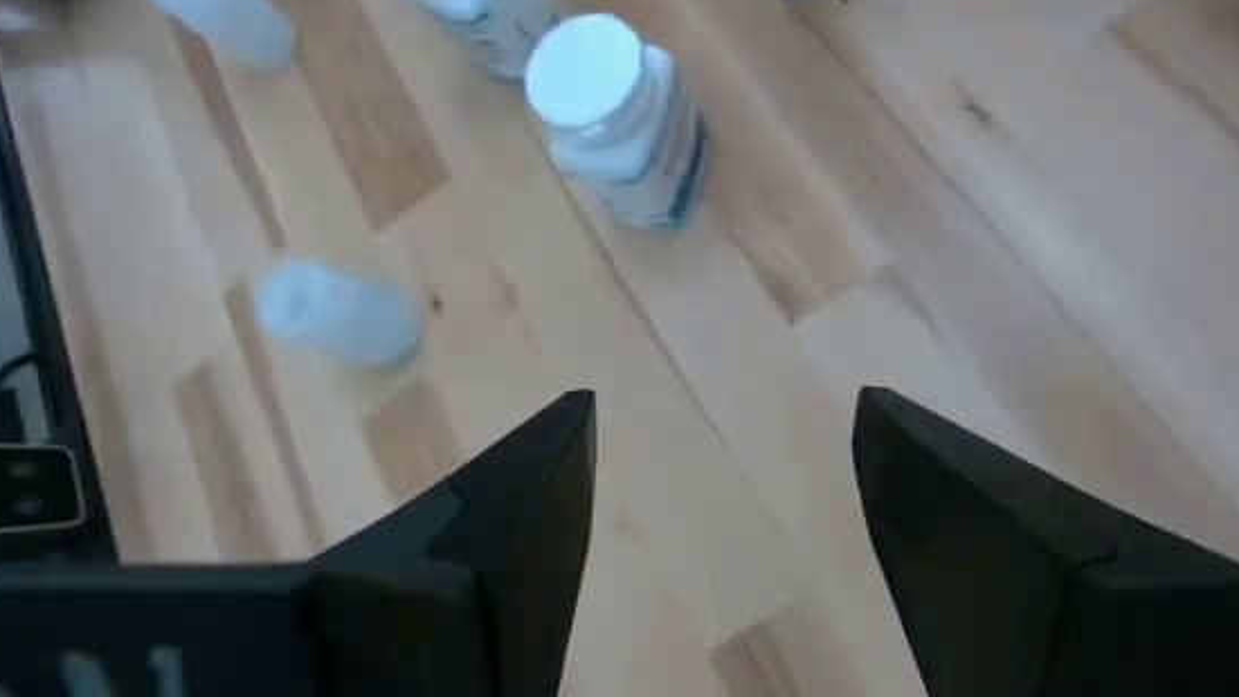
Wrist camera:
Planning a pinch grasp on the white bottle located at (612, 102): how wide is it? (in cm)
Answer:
It's about 5.2 cm across.
